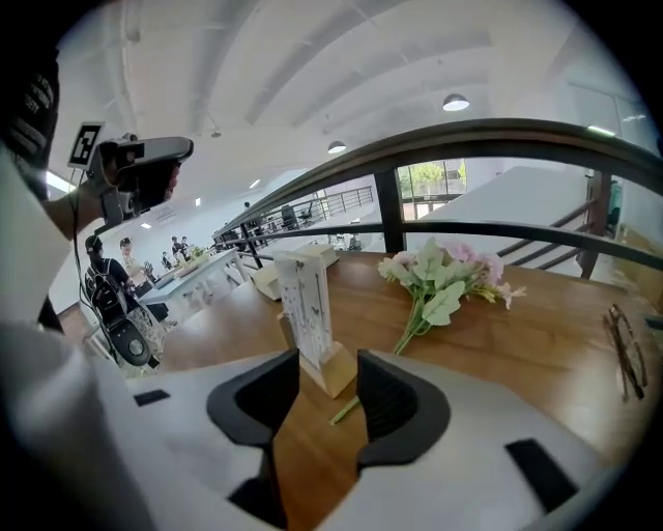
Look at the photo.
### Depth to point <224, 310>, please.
367 mm.

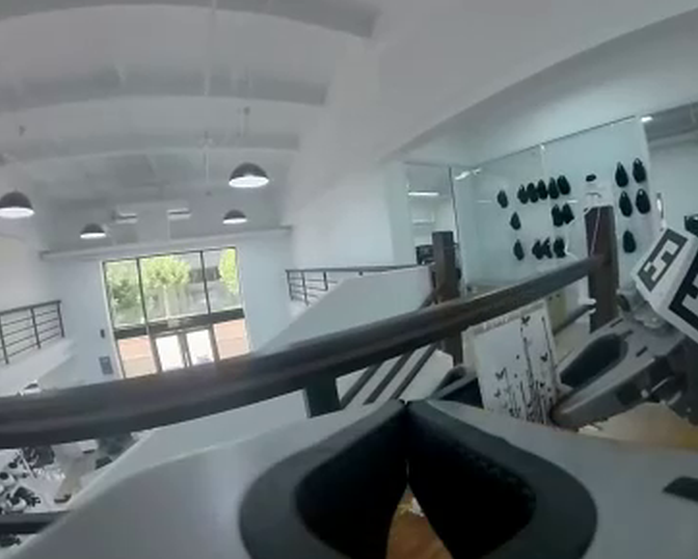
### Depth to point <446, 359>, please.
2552 mm.

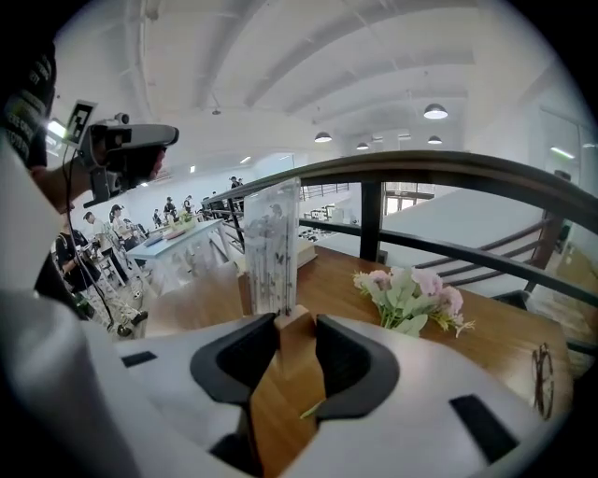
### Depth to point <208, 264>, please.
2134 mm.

